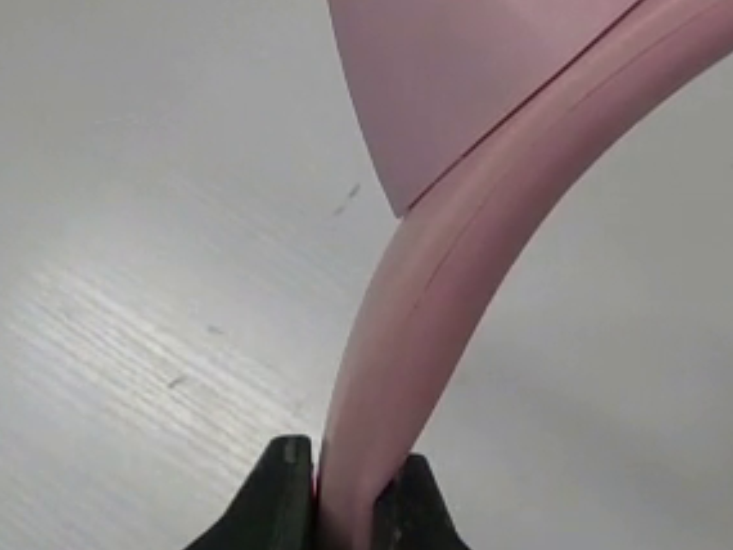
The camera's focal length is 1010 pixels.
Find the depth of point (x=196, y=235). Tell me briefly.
Approximately 421 mm.
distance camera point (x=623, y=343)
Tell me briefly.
About 408 mm.
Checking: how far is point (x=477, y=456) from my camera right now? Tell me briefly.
Roughly 396 mm from the viewpoint.
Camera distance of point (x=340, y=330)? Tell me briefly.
I'd say 410 mm.
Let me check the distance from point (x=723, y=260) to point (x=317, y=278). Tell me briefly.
168 mm or so.
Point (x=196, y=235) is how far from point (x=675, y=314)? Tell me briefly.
roughly 199 mm
